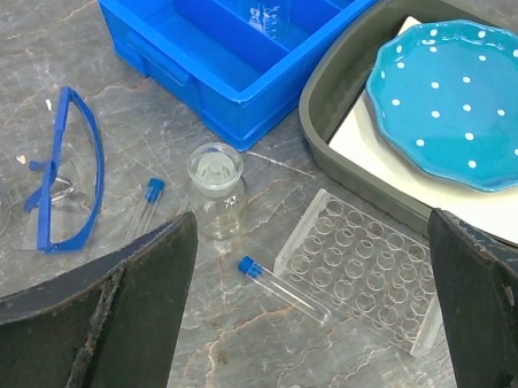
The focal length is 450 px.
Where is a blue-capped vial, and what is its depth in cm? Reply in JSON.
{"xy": [279, 285], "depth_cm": 36.7}
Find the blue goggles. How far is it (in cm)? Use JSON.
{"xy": [63, 170], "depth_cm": 39.8}
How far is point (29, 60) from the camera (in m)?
0.456
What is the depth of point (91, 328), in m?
0.080
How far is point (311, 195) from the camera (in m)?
0.417
